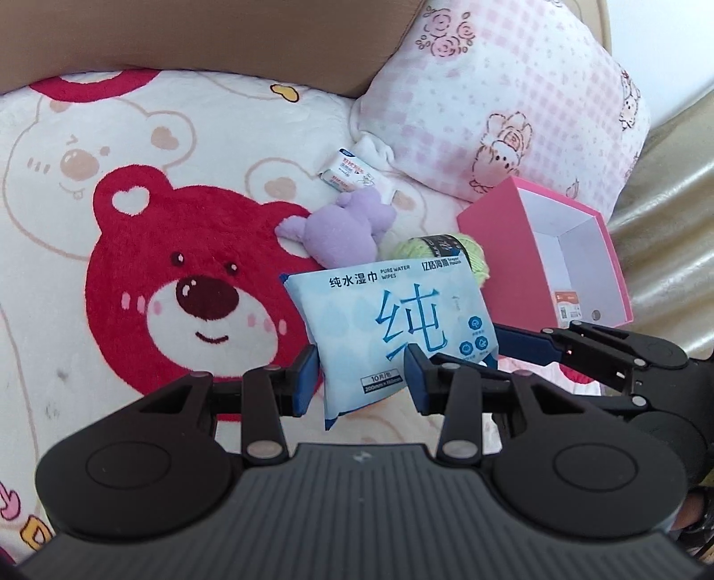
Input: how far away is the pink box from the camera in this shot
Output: About 36.5 cm.
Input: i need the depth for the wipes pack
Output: About 16.2 cm.
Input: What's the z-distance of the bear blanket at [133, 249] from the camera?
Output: About 23.9 cm.
